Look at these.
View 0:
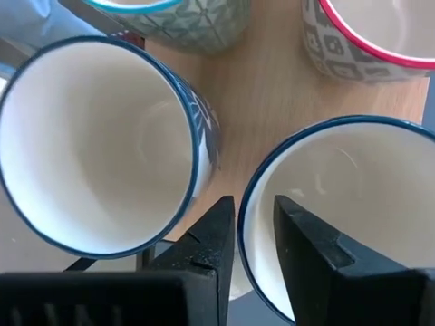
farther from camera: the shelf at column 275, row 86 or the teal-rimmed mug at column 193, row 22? the shelf
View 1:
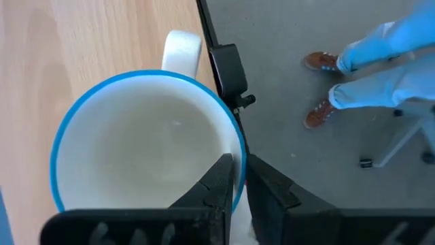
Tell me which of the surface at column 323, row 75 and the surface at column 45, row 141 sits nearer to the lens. the surface at column 45, row 141
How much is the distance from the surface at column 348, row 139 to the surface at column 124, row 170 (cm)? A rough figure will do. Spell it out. one hundred thirty-one centimetres
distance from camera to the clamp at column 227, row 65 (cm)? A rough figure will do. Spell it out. twenty centimetres
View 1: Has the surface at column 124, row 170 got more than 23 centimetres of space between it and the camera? no
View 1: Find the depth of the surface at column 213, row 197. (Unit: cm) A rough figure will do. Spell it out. six centimetres
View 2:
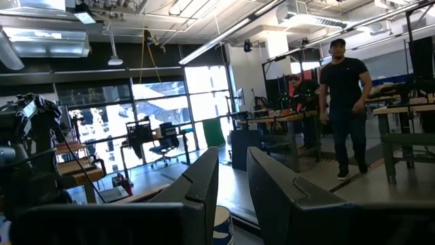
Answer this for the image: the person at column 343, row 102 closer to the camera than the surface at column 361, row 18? yes
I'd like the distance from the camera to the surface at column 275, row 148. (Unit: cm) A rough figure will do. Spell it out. three hundred eleven centimetres
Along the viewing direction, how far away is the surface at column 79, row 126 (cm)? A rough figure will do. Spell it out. three hundred nineteen centimetres
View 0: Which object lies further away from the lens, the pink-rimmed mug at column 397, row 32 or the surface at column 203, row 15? the pink-rimmed mug at column 397, row 32
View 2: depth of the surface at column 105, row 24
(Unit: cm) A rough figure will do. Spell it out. two hundred eighty-three centimetres
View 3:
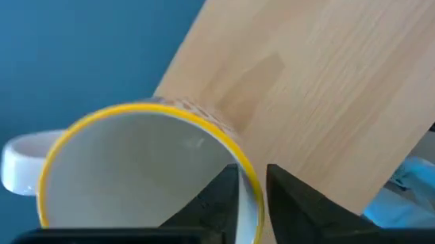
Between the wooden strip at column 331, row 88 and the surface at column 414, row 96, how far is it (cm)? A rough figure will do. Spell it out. six centimetres
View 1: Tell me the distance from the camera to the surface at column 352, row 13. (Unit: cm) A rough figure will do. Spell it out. one hundred nineteen centimetres
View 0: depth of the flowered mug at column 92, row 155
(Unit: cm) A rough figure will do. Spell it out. sixteen centimetres
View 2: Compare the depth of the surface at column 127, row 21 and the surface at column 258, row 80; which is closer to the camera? the surface at column 127, row 21
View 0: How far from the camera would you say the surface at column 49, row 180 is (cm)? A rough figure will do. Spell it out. fourteen centimetres
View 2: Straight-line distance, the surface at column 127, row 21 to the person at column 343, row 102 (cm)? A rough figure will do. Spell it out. two hundred eighty-five centimetres
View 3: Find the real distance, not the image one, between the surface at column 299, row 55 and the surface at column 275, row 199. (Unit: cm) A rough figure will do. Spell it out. thirteen centimetres
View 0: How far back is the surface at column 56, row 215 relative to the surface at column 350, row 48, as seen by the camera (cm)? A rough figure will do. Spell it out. three centimetres
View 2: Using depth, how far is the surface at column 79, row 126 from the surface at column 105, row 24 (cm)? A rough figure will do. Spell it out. one hundred forty-eight centimetres
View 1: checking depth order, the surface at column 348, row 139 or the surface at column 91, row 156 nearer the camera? the surface at column 91, row 156
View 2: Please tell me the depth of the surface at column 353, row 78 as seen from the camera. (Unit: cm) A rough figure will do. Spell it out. two hundred four centimetres
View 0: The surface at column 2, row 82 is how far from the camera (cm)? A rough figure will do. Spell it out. thirteen centimetres
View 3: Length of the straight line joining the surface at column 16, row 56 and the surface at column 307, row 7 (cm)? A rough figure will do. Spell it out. twenty-five centimetres
